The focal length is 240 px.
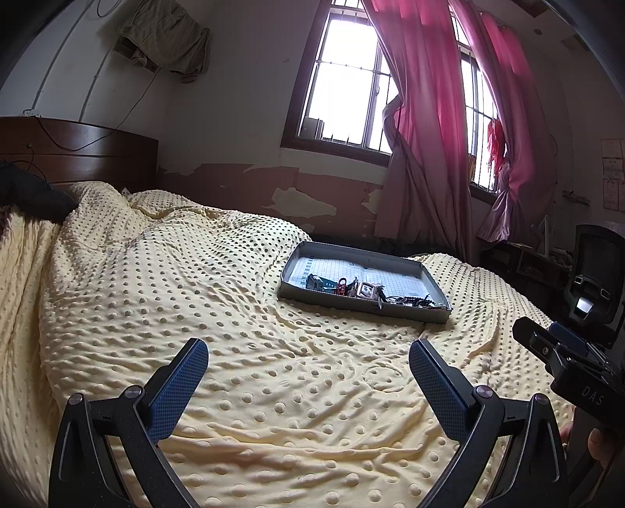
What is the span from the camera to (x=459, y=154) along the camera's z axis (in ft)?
3.427

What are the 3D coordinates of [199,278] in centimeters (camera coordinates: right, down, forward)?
(-18.4, 1.1, 37.7)

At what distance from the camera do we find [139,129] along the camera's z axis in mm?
1003

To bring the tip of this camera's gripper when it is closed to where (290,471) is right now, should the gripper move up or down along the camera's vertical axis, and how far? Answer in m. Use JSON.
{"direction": "down", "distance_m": 0.107}

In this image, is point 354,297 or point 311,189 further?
point 311,189

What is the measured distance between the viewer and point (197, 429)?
5.35 inches

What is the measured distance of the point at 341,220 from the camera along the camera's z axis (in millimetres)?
1371

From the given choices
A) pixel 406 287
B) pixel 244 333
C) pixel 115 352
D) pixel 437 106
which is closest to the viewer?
pixel 115 352

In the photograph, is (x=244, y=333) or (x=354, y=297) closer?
(x=244, y=333)

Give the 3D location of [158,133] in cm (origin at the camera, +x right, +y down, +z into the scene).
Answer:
(-102.5, -94.2, 119.6)

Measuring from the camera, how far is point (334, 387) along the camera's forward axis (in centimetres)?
23.0

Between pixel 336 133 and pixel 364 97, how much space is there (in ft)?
1.146

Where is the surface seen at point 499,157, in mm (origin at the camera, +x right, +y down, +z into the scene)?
(1351, -815, 1160)

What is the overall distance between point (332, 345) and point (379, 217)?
3.641 feet

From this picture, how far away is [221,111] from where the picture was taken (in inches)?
47.70

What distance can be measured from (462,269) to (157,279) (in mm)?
836

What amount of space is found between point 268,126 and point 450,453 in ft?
5.093

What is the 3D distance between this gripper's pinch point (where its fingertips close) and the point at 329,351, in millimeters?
186

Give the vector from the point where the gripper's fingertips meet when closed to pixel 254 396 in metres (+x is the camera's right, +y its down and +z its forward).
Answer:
(-0.049, 0.077, 0.063)

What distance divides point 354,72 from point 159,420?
182.7cm

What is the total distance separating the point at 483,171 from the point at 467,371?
5.385 ft

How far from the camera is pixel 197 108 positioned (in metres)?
1.198

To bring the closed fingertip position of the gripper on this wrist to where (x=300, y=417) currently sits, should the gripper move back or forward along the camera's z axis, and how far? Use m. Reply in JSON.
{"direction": "forward", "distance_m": 0.055}

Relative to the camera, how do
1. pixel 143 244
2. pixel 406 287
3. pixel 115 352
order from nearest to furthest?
pixel 115 352 → pixel 143 244 → pixel 406 287

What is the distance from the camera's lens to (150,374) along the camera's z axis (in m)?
0.169

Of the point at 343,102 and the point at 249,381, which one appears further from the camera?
the point at 343,102

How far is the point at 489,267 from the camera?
1.218 m
